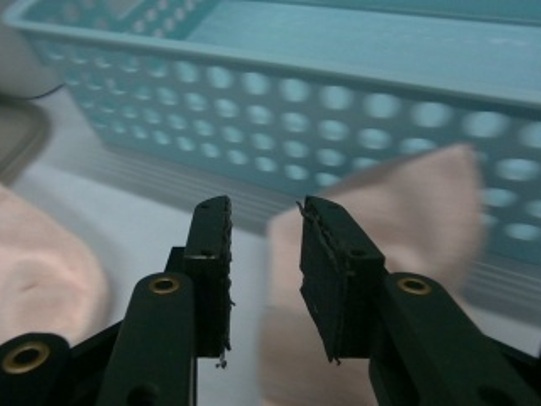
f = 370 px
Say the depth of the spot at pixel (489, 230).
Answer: Around 15.3 cm.
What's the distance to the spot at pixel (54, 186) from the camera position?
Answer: About 20.4 cm.
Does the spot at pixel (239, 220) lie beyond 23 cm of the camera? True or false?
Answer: false
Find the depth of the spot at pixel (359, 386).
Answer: Maybe 10.9 cm.
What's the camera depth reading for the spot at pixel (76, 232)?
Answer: The depth is 18.3 cm.
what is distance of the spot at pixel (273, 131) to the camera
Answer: The spot at pixel (273, 131) sits about 15.3 cm away.
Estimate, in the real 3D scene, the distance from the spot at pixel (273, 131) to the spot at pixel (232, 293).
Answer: About 7.2 cm.
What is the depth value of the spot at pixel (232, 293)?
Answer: It's roughly 16.1 cm from the lens.
